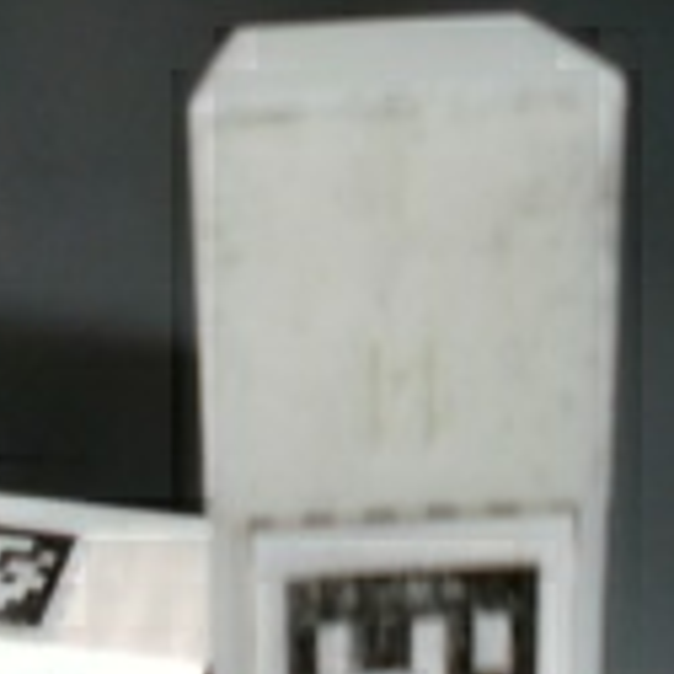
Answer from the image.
(1) Point (x=109, y=558) — depth?
Solution: 15.8 cm
(2) Can you tell how far point (x=24, y=88) is from the camera?
Solution: 15.7 cm
(3) distance camera point (x=189, y=484)
Solution: 16.9 cm
(4) Estimate the distance that separates point (x=607, y=617) and point (x=24, y=88).
Solution: 12.7 cm
(5) How far into the scene is point (x=56, y=414), counting from the camera?
Solution: 16.7 cm
(6) In three-dimensional space, how far apart are point (x=109, y=558) and point (x=56, y=414)?
Solution: 2.2 cm
(7) i need the depth for point (x=152, y=393)
Solution: 16.6 cm
